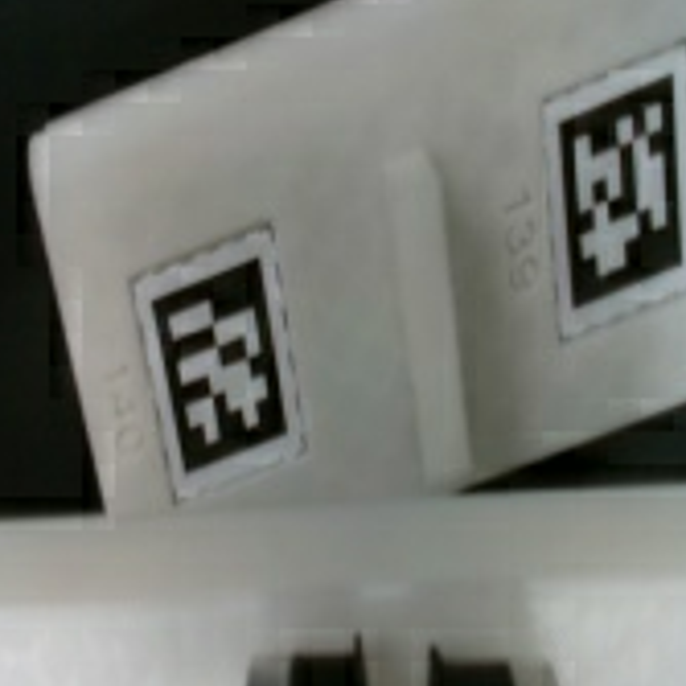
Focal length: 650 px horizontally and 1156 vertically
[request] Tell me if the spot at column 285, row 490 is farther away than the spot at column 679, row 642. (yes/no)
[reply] yes
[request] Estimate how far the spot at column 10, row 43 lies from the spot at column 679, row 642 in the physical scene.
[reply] 12 cm
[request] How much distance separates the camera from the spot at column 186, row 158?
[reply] It's 11 cm away.
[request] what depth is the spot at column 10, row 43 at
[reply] Around 12 cm.
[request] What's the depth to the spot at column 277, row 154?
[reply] Roughly 11 cm.
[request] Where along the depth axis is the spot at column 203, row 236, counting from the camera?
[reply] Roughly 12 cm from the viewpoint.
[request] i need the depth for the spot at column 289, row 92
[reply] The spot at column 289, row 92 sits about 11 cm away.
